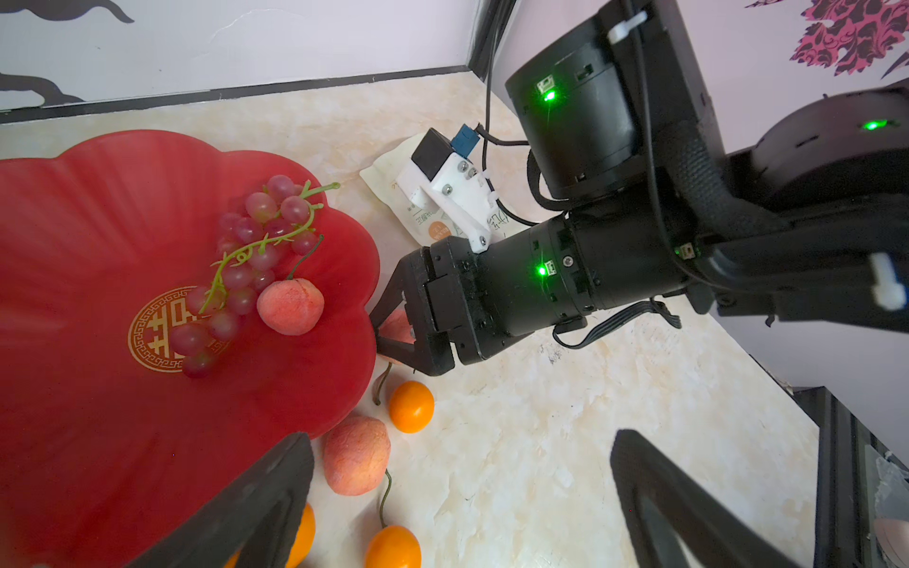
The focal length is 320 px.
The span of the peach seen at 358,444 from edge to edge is 3.9 cm.
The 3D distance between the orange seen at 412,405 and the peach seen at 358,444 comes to 4.5 cm.
